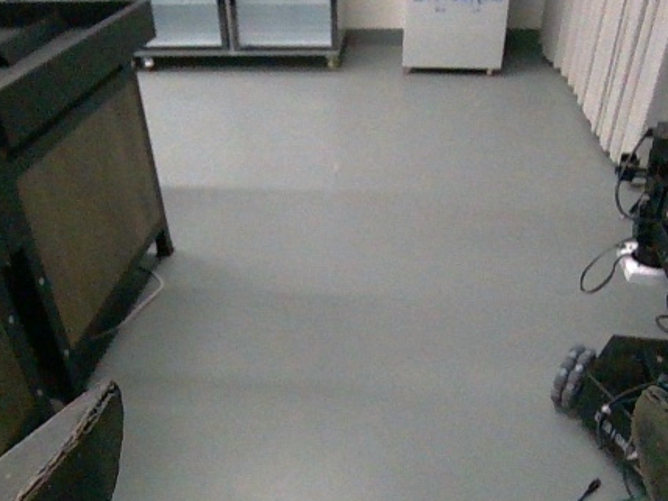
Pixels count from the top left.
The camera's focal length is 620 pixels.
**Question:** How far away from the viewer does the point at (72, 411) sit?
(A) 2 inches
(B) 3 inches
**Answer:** (B)

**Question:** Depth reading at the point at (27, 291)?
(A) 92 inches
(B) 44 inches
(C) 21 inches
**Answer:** (B)

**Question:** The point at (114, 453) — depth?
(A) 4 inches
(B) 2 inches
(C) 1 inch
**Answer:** (A)

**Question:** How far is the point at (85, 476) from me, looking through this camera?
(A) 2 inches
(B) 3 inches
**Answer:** (B)

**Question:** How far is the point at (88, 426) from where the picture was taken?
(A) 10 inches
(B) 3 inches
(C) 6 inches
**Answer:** (B)

